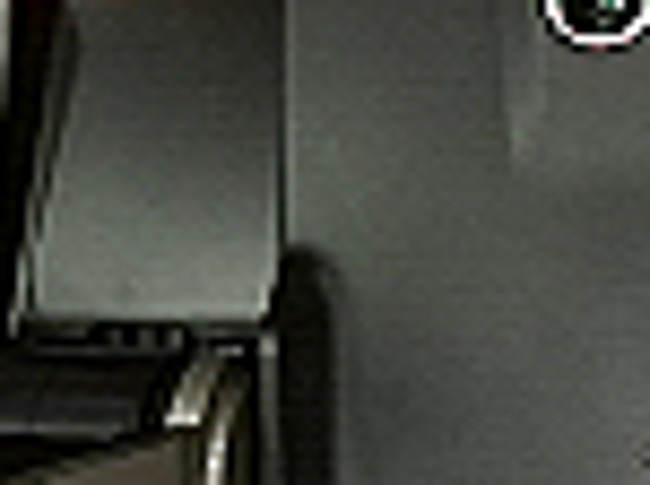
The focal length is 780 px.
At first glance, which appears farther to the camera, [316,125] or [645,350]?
[316,125]

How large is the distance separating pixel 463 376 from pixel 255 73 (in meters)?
0.209

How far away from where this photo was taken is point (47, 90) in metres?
0.514

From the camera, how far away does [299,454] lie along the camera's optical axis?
1.346 ft

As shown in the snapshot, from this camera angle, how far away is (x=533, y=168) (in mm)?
403

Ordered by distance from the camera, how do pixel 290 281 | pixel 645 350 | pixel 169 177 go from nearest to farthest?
pixel 645 350
pixel 290 281
pixel 169 177

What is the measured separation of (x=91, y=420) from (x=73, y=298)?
18.1 cm

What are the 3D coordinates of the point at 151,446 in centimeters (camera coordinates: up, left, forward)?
(-7.9, 6.7, 30.8)

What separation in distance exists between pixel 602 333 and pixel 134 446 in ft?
0.754

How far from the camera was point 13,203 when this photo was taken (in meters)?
0.498

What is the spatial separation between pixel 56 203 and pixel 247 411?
226mm

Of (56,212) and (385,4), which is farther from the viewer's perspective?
(56,212)

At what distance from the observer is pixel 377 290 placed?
41.9 centimetres

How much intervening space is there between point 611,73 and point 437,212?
0.111 m

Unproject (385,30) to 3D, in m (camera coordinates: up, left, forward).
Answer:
(0.117, -0.033, 0.426)

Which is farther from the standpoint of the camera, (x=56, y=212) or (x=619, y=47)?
(x=56, y=212)

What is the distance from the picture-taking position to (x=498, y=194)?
16.08 inches

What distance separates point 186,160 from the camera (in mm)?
479

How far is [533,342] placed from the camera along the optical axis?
0.399 m

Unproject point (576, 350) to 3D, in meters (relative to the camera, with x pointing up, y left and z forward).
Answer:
(-0.053, -0.124, 0.394)

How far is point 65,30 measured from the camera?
0.513m

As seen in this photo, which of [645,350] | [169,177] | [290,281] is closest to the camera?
[645,350]

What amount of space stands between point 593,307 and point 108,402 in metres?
0.235
